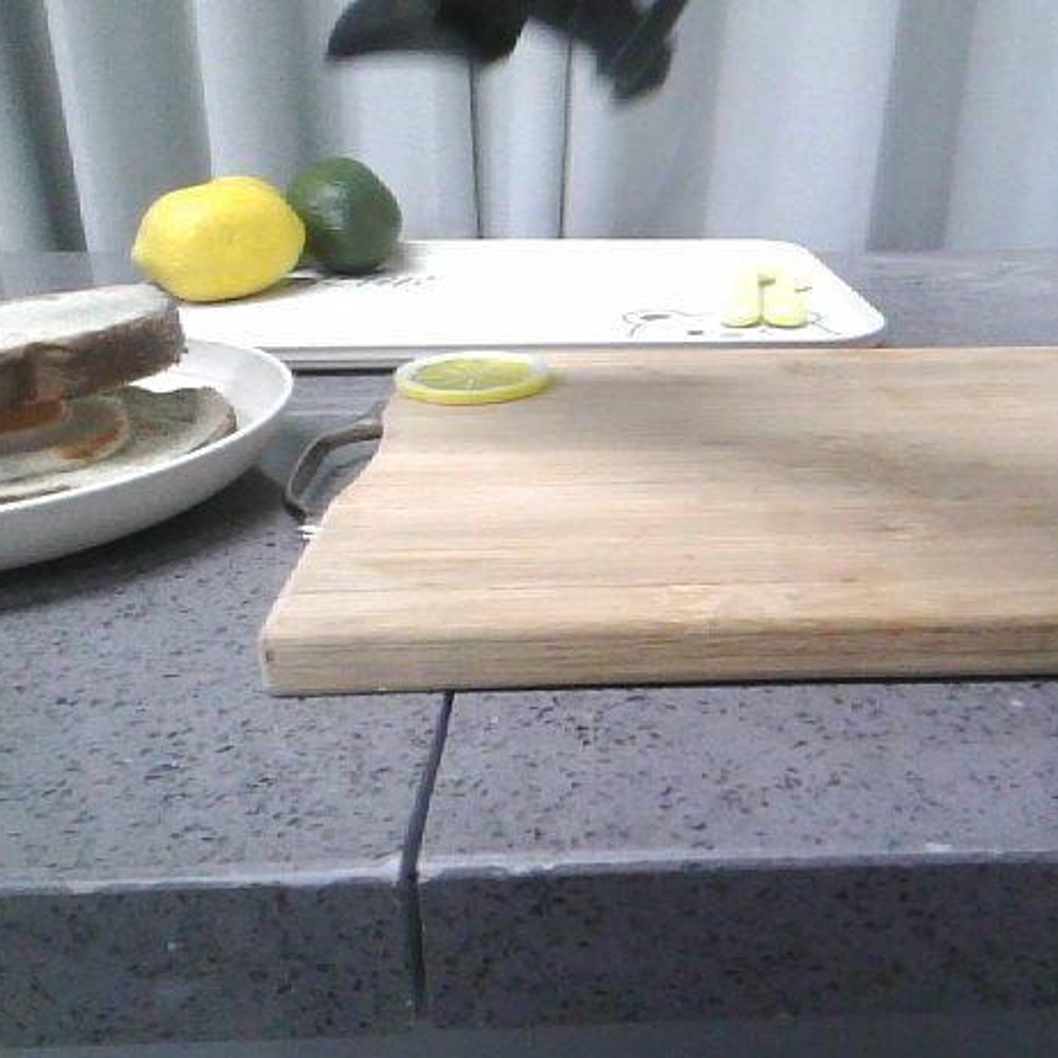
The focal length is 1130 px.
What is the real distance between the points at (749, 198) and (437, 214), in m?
0.23
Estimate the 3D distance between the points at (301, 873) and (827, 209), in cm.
70.2
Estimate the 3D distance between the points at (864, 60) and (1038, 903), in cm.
68.9
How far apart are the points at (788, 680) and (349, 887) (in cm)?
10.6
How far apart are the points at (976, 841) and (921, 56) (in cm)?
73.4
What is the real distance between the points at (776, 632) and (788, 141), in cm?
64.1
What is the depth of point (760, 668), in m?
0.26
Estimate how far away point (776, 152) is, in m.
0.81
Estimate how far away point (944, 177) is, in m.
0.87
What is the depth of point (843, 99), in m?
0.78
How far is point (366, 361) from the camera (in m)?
0.49
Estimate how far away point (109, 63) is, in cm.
76.3
